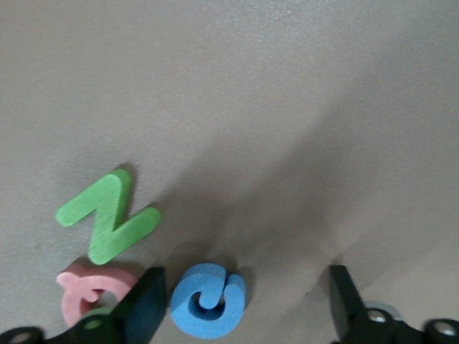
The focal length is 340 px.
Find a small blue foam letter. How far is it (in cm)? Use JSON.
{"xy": [207, 318], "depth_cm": 14.1}
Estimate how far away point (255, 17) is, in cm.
12.8
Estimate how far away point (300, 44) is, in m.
0.130
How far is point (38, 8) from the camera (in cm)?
12.5
